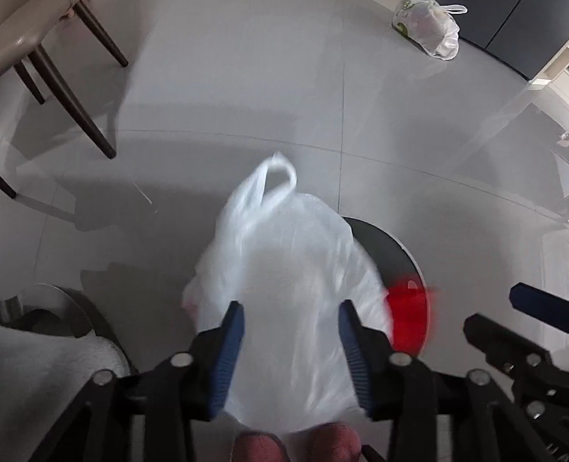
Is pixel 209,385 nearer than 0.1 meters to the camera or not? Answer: yes
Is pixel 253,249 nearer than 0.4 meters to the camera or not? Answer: yes
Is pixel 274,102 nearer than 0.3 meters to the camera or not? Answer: no
